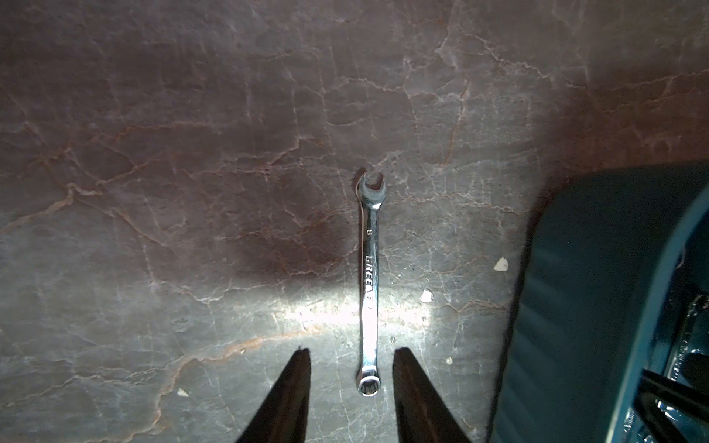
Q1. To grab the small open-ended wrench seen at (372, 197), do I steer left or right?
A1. right

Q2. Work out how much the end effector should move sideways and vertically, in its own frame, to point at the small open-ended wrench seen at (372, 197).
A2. right: 0.4 in, up: 1.5 in

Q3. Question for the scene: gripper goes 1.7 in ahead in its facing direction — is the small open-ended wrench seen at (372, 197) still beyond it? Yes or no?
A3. yes

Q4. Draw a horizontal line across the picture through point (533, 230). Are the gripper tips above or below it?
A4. below

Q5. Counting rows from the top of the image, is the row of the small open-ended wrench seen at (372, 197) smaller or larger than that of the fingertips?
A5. smaller

